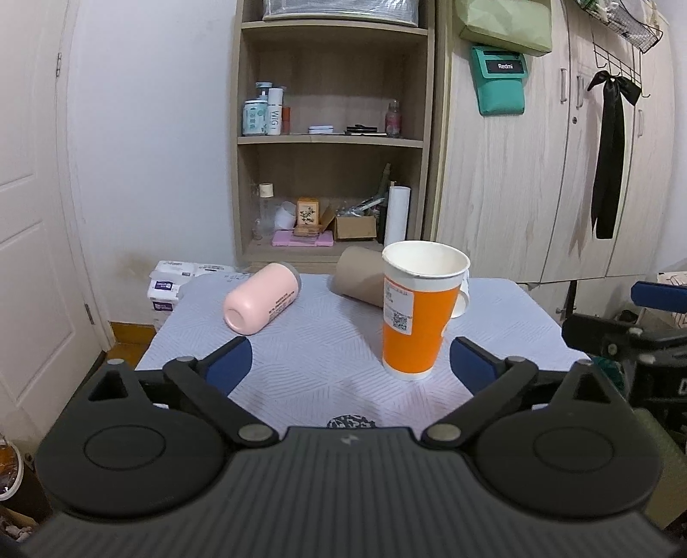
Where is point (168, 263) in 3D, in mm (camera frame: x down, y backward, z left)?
(-6, -973, 610)

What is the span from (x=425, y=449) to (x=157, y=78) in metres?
1.304

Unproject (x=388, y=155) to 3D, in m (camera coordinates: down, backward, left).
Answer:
(-0.360, -1.001, -0.134)

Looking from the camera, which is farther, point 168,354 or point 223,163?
point 223,163

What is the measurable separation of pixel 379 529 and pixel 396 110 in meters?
1.044

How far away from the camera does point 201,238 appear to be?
1.142 m

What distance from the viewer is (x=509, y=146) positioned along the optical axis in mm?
692

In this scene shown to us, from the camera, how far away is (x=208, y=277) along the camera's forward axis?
518 millimetres

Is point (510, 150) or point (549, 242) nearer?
point (510, 150)

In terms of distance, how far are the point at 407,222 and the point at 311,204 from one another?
302 millimetres

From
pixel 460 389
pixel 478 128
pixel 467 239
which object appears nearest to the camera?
pixel 460 389

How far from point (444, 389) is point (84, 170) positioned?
145.1cm

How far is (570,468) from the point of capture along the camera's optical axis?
40mm

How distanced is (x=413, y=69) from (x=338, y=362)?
2.642 ft

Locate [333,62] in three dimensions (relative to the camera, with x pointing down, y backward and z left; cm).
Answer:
(-64.7, -87.4, 4.2)

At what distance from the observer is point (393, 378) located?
0.329 m

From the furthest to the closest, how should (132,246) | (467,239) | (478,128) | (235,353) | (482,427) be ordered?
1. (132,246)
2. (467,239)
3. (478,128)
4. (235,353)
5. (482,427)

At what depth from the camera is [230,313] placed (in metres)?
0.366

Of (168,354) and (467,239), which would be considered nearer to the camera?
(168,354)

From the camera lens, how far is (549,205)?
30.05 inches

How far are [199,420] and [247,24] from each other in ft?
2.740

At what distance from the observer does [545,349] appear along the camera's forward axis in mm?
372

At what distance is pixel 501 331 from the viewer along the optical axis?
16.32 inches
